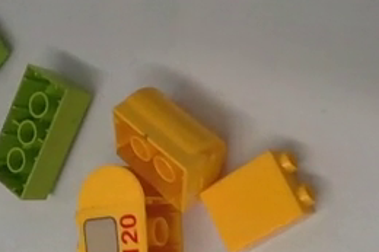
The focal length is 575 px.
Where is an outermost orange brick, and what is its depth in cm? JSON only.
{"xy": [260, 201], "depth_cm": 24.0}
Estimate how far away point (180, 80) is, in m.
0.277
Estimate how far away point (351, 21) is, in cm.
23.6
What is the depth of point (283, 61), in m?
0.251
